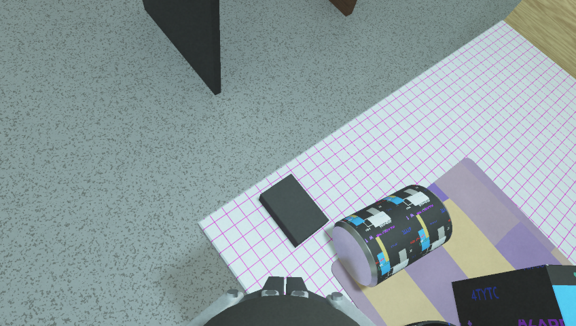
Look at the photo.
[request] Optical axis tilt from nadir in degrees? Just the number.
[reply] 28
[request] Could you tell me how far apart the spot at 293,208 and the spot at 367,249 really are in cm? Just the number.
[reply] 9.9
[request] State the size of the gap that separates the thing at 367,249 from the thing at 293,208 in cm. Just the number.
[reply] 1.1
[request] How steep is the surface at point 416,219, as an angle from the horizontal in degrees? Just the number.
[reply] 0
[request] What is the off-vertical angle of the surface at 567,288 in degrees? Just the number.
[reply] 90
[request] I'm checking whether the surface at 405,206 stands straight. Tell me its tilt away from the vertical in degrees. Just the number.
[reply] 64
